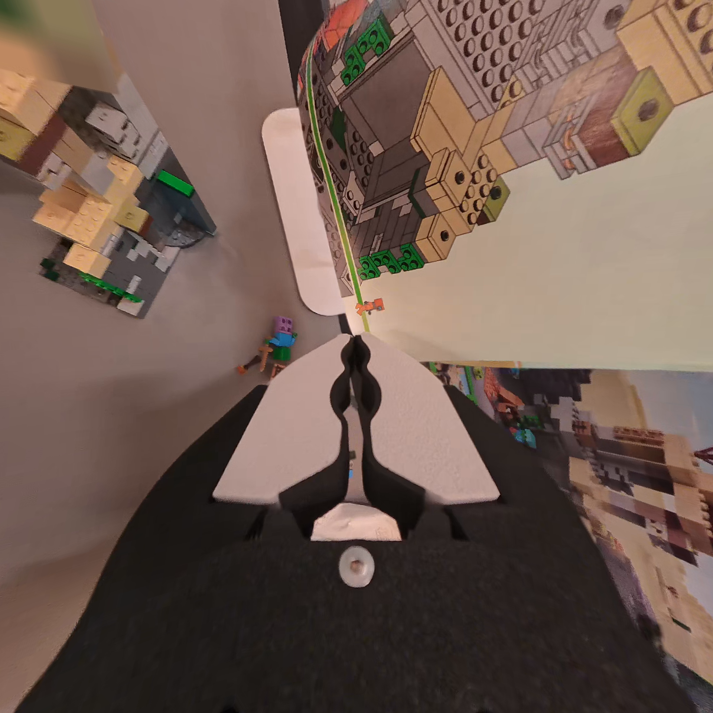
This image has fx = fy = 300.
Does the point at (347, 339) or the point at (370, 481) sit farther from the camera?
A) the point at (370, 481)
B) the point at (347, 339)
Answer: B)
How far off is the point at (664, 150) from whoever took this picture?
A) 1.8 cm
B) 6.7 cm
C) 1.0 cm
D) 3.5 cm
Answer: B)
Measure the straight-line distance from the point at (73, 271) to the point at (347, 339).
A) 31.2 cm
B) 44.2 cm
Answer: A)
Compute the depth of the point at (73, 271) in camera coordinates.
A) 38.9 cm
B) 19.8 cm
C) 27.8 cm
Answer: C)
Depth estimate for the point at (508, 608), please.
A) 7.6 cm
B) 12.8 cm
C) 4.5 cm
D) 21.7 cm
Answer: C)
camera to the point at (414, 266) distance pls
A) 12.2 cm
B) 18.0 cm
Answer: A)
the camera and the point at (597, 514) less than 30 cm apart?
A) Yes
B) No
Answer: A)
